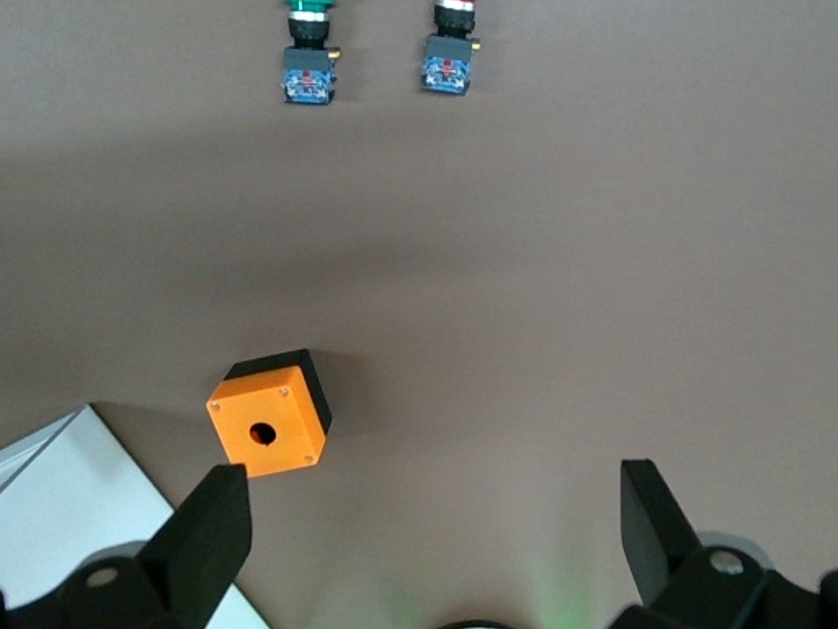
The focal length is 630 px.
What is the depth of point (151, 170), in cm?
50.9
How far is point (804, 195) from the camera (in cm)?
52.1
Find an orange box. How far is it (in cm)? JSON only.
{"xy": [268, 407], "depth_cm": 50.8}
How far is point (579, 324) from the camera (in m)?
0.557
